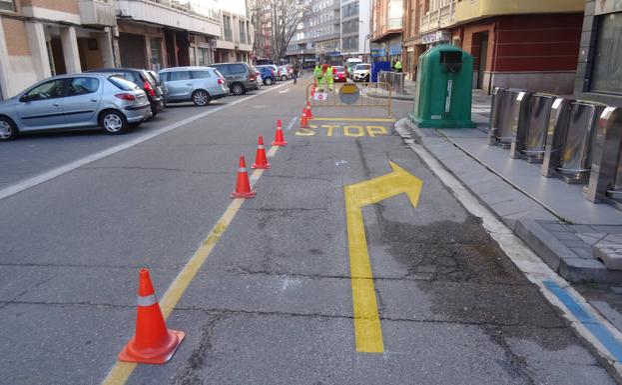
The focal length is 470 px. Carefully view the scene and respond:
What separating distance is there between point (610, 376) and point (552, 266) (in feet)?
5.34

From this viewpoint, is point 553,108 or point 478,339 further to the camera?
point 553,108

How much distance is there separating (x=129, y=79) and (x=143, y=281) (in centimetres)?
1338

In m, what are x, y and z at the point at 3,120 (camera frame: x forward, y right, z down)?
(12.05, -7.92, -1.85)

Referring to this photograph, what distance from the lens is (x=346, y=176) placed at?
8.06 m

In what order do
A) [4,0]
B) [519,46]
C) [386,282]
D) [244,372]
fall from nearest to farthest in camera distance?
[244,372] < [386,282] < [4,0] < [519,46]

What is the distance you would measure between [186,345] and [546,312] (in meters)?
2.78

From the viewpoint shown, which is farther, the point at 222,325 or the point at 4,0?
the point at 4,0

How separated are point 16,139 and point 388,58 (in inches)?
2272

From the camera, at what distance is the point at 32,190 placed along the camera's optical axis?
7.43m

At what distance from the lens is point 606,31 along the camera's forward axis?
15.0 m

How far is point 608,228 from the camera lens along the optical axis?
5148 mm

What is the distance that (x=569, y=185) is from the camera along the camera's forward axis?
6746mm

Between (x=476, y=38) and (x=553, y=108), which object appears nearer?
(x=553, y=108)

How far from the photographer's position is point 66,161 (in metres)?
9.49

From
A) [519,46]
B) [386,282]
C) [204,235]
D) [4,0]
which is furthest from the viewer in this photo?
[519,46]

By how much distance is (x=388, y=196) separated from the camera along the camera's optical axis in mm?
6914

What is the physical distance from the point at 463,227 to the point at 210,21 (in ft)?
131

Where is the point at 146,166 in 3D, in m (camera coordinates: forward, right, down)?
(8.84, -3.11, -0.49)

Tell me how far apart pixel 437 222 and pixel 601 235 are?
68.0 inches

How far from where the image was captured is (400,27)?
5416 centimetres

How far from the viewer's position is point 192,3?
36469 millimetres

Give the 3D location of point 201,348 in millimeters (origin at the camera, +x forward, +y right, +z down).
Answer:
(3250, -763, 1082)
